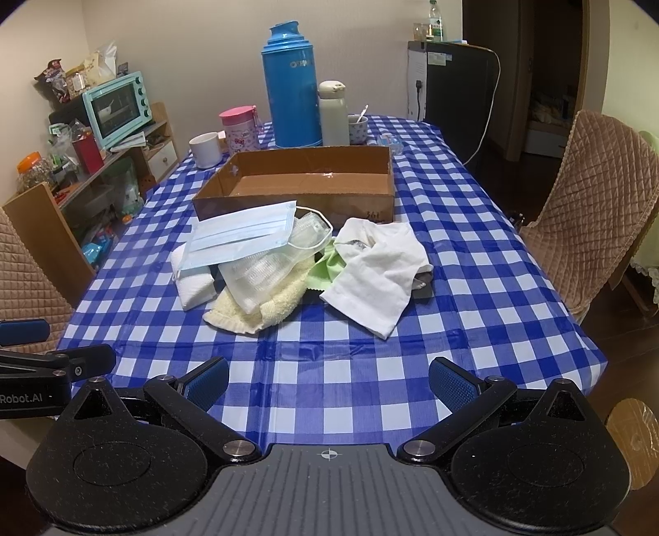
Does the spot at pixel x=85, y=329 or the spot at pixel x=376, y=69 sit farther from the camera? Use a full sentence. Between the spot at pixel x=85, y=329 and the spot at pixel x=376, y=69, the object deeper in the scene is the spot at pixel x=376, y=69.
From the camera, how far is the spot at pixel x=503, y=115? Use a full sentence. The z-distance from the camera to the spot at pixel x=503, y=115 is 222.1 cm.
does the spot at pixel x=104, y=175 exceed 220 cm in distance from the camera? No.
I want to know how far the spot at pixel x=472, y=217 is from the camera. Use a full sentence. From the viewpoint of this photo, the spot at pixel x=472, y=217 is 49.4 cm away.
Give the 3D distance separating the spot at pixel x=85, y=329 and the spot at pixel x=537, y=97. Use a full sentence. The spot at pixel x=85, y=329 and the spot at pixel x=537, y=97 sit about 384.8 cm from each other.
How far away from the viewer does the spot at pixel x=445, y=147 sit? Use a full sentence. Seen from the camera, the spot at pixel x=445, y=147 lies at a depth of 73.6 cm.
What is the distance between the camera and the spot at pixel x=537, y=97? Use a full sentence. The image puts the spot at pixel x=537, y=97 at a depth of 227.2 cm.
